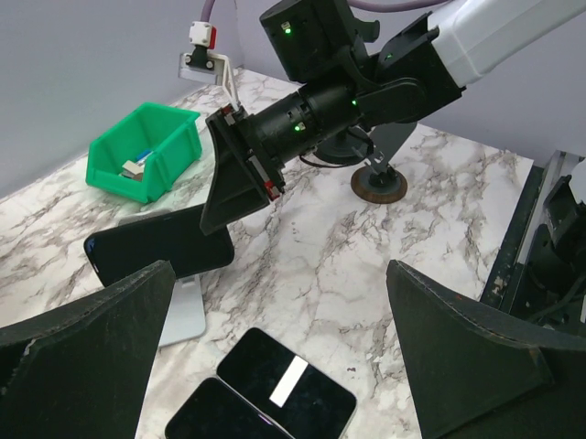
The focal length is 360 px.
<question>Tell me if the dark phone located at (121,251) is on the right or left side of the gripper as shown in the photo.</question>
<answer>left</answer>
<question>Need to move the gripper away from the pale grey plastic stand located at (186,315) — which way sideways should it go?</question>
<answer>right</answer>
